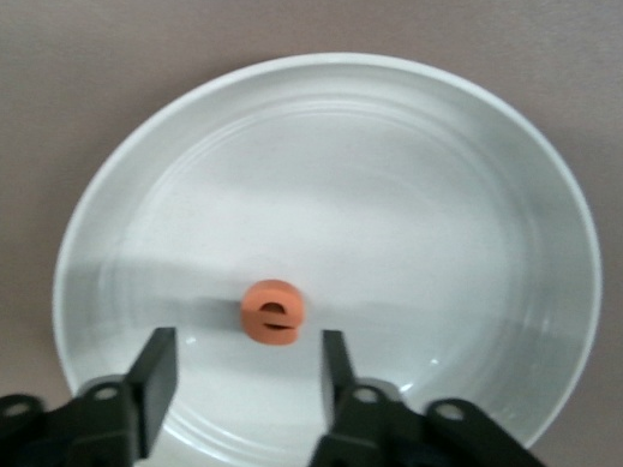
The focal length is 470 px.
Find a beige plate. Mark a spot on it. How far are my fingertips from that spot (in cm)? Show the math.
Where the fingertips would meet: at (250, 355), depth ~ 16.4 cm
Beige plate: at (435, 186), depth ~ 17.5 cm
Forward = object depth - fingertip depth = 17.5 - 16.4 = 1.1 cm
Right of the fingertips ~ 6.9 cm
Down from the fingertips ~ -6.0 cm
Total distance = sqrt(forward**2 + right**2 + down**2) = sqrt(1.1**2 + 6.9**2 + (-6.0)**2) = 9.2 cm
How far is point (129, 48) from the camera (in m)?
0.16
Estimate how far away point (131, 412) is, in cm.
11.1
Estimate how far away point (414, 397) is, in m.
0.20
